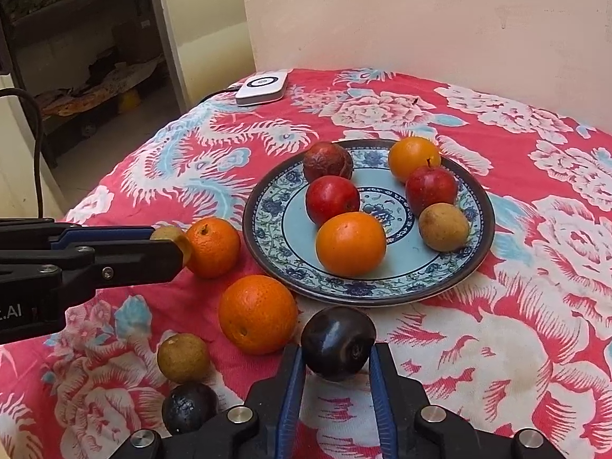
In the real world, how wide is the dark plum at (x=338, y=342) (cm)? 2.6 cm
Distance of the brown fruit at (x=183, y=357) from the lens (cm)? 12.5 cm
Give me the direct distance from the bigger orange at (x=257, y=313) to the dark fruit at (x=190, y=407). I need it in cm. 4.8 cm
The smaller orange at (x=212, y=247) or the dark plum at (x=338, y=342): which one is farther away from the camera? the smaller orange
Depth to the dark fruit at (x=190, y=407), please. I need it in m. 0.111 m
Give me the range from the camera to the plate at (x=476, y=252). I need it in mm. 159 mm
